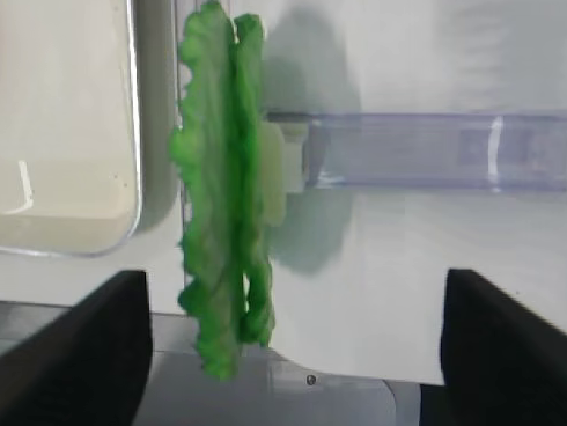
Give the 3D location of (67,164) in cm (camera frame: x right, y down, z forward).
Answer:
(-10.5, -2.3, 27.8)

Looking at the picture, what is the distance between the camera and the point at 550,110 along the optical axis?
0.776ft

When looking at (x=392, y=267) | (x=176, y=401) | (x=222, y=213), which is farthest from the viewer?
(x=176, y=401)

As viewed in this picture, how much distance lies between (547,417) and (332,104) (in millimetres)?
191

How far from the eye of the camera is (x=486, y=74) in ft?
0.778

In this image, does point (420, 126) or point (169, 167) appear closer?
point (420, 126)

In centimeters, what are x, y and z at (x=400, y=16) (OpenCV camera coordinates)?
(5.0, -8.4, 23.7)

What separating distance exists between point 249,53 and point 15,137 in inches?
6.15

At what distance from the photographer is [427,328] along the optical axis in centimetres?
27.3

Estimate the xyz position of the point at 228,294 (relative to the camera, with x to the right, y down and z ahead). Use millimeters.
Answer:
(-15, 23, 160)

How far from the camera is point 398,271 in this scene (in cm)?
26.7

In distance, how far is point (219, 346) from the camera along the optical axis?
16.3 cm

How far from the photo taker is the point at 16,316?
0.560 m

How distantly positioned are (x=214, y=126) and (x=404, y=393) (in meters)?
0.455

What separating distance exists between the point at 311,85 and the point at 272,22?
3.2cm

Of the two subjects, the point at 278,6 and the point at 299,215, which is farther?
the point at 299,215

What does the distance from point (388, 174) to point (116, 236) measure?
12.8cm

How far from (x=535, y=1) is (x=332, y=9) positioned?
8.3cm

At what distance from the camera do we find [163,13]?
254 mm

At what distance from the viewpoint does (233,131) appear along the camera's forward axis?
6.40 inches

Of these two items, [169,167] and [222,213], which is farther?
[169,167]

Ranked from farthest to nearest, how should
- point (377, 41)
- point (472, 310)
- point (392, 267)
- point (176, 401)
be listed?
point (176, 401) → point (392, 267) → point (377, 41) → point (472, 310)

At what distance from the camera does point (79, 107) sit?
26.9 cm
